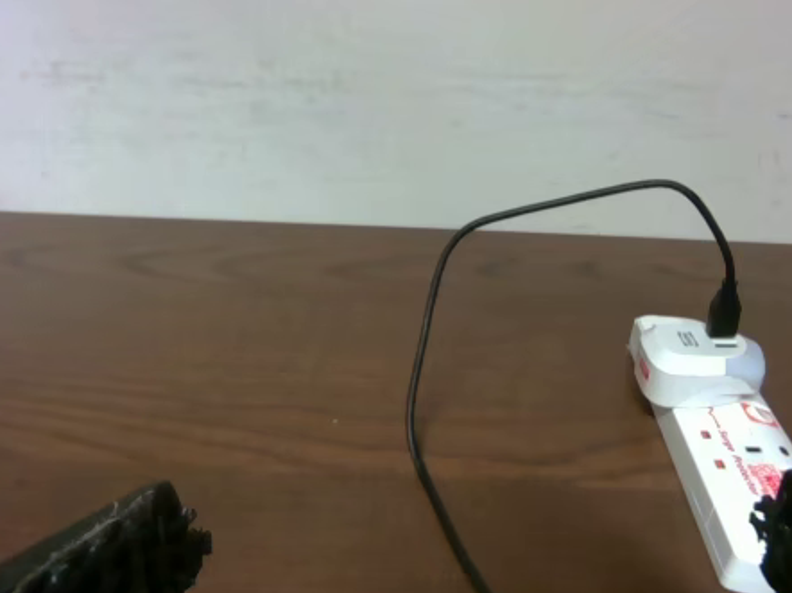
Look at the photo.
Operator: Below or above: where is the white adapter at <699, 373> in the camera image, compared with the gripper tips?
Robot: above
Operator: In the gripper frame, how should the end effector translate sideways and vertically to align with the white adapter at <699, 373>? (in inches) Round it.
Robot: right by 5 in, then down by 4 in
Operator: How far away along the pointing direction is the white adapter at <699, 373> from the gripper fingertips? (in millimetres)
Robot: 213 mm
